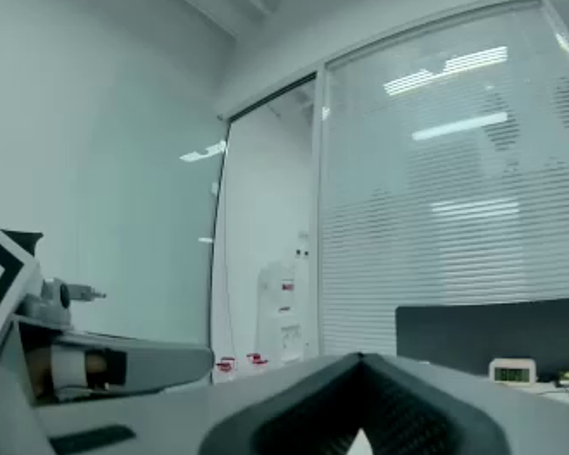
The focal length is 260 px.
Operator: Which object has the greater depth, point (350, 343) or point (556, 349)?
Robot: Point (350, 343)
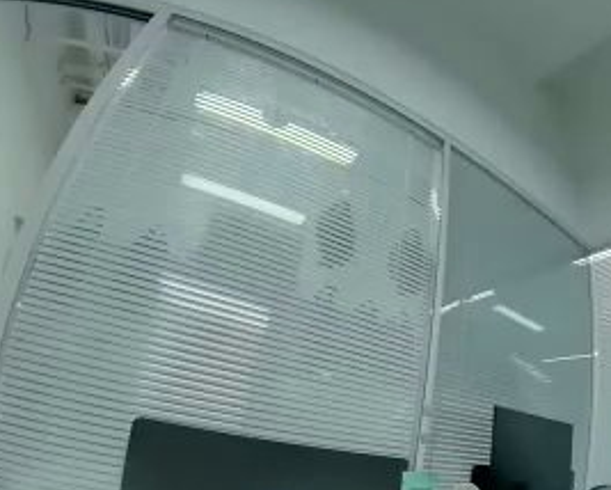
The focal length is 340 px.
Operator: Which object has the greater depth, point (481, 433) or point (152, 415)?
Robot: Point (481, 433)
